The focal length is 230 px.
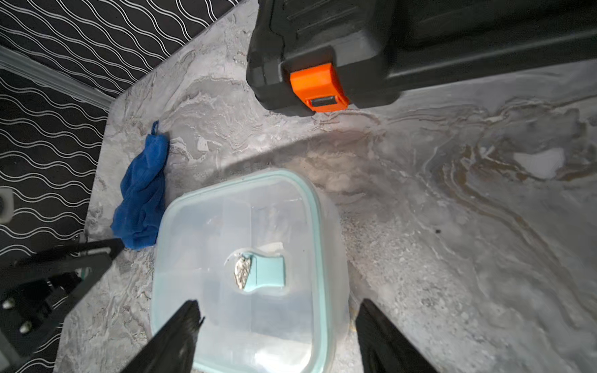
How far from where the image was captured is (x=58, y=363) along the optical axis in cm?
46.2

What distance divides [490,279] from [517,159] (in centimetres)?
7.6

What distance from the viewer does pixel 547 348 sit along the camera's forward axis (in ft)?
0.452

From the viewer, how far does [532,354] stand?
0.140m

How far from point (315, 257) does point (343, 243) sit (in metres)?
0.068

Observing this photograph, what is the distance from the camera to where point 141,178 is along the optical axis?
1.213 feet

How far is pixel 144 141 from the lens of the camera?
17.95 inches

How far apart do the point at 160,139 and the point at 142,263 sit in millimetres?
204

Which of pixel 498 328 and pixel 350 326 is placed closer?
pixel 498 328

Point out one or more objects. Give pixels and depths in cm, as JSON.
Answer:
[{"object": "lunch box", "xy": [246, 225], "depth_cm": 18.3}, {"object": "matt ribbed black plastic case", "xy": [420, 39], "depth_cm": 17.2}, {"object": "marbled satin tabletop", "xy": [456, 197], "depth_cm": 17.3}]

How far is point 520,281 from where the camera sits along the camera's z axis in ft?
0.487

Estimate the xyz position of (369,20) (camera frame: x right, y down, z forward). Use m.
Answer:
(0.045, -0.099, 0.149)

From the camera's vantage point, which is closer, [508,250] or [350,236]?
[508,250]

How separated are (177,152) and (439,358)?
1.347 feet

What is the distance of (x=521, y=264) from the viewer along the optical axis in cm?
15.0

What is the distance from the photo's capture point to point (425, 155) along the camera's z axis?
0.622 ft

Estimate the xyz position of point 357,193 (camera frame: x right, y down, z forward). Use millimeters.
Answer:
(52, 6, 210)
